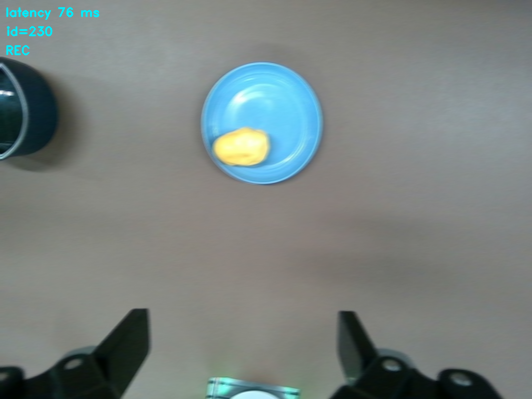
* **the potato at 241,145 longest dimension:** 3.6 inches
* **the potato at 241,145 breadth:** 2.4 inches
